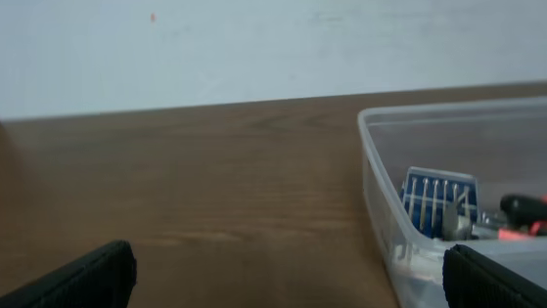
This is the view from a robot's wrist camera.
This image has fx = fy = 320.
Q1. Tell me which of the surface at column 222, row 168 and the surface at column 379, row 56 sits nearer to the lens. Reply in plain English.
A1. The surface at column 222, row 168 is in front.

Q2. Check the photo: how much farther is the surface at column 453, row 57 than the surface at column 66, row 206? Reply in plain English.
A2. Roughly 6.8 inches.

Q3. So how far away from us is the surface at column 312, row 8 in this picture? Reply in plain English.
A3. 20.6 inches or so.

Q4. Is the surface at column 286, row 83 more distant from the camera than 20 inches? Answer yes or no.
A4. Yes.

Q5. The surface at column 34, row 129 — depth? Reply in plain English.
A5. Looks like 23.5 inches.

